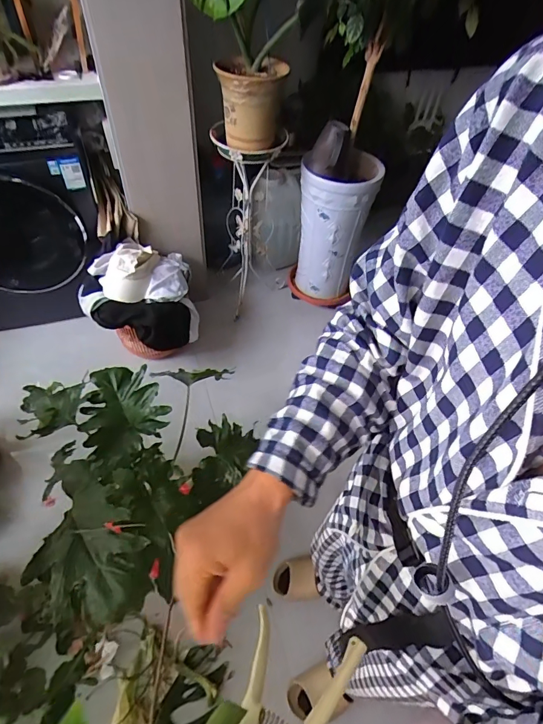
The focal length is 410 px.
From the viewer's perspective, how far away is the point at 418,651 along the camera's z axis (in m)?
0.418

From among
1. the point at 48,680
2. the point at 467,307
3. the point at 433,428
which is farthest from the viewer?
the point at 48,680

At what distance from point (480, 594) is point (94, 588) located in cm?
72.2

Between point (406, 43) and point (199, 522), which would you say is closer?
point (199, 522)

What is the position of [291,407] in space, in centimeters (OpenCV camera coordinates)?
(1.9, 4.3, 39.7)

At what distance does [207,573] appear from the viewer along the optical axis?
32.9 centimetres

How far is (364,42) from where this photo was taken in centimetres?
122.9

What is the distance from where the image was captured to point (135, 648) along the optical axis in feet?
3.602

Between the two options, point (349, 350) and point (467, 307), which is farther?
point (349, 350)

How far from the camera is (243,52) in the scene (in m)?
1.383

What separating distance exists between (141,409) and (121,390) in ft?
0.351

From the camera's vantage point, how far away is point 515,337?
0.251 m

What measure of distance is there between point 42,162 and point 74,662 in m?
1.485

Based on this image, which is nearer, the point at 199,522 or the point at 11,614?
the point at 199,522

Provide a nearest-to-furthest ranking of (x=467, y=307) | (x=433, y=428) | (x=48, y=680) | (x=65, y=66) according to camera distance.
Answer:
(x=467, y=307) < (x=433, y=428) < (x=48, y=680) < (x=65, y=66)

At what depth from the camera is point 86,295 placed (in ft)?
4.832

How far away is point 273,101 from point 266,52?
0.138 meters

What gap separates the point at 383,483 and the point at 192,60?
1345mm

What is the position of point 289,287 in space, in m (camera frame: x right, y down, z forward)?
(0.090, -0.372, 2.080)

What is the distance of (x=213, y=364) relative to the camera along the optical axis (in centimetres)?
185.2

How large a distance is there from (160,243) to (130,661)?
1412 millimetres

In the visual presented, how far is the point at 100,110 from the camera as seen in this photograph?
1.308 m

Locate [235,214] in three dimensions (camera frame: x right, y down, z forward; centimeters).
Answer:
(-15.7, -64.1, 180.3)
